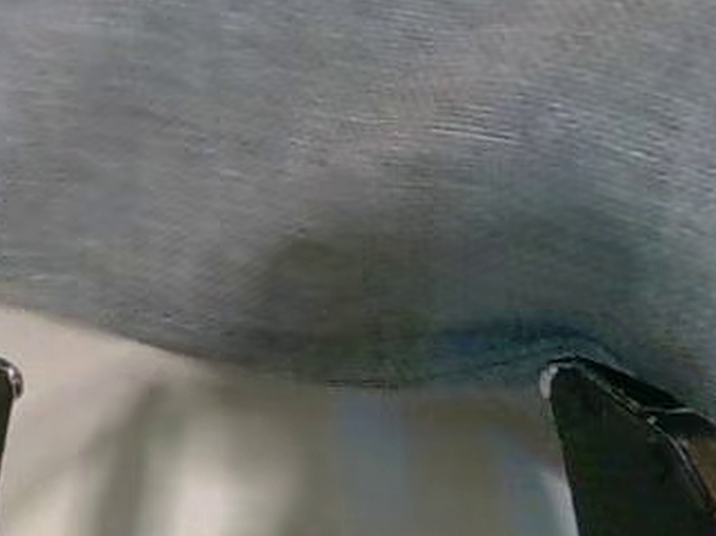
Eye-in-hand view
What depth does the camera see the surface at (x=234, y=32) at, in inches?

4.8 in

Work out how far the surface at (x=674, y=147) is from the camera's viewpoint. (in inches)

4.2 in

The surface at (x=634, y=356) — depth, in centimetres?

10.8 cm

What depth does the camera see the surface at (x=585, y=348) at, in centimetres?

11.3 cm

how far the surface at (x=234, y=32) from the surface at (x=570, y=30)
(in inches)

1.7 in

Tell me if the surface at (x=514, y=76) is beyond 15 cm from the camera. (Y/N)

N

